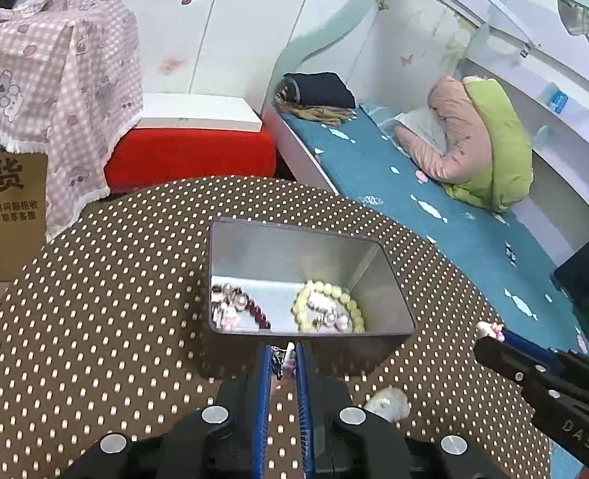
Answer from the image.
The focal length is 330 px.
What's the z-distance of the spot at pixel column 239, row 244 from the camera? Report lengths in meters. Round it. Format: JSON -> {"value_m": 0.26}
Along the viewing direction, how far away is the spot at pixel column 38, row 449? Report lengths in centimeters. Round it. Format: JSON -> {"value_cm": 13}
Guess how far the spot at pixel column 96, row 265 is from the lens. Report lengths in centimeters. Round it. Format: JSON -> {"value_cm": 25}
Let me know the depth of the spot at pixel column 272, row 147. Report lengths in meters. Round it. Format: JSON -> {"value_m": 1.43}
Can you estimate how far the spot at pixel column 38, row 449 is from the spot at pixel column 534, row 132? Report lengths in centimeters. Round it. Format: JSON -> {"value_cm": 204}
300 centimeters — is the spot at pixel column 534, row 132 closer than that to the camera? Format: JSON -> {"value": true}
